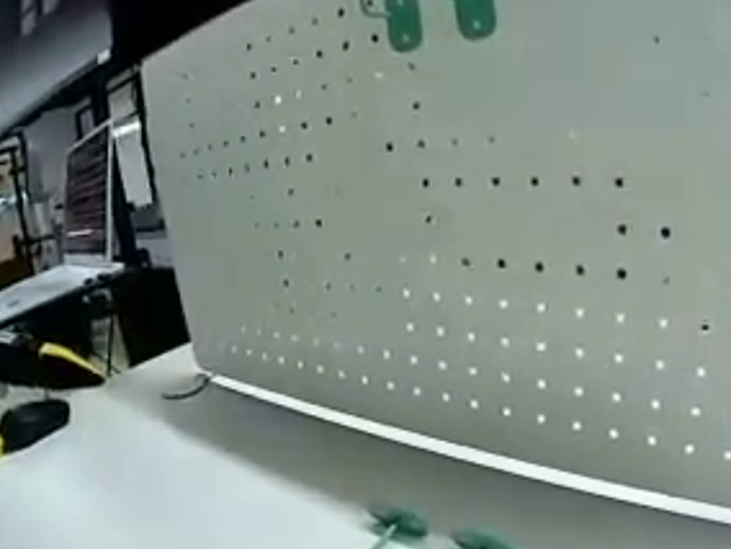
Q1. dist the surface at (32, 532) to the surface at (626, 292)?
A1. approximately 465 millimeters

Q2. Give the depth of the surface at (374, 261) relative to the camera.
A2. approximately 400 millimeters

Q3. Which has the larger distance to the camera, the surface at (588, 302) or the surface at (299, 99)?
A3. the surface at (299, 99)

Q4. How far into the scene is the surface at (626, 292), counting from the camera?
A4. approximately 285 millimeters

